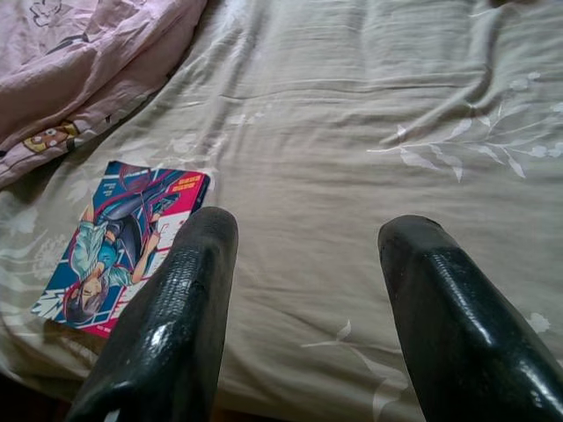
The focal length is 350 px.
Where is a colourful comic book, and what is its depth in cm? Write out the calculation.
Pixel: (123, 238)
Endpoints: (78, 329), (162, 169)
Apparent span = sqrt((162 - 78)**2 + (329 - 169)**2) = 181 px
Actual span ~ 20.8 cm
Distance = focal length * actual span / apparent span = 350 * 20.8 / 181 = 40.2 cm
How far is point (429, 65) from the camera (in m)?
0.436
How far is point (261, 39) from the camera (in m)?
0.528
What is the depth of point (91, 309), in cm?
38.9
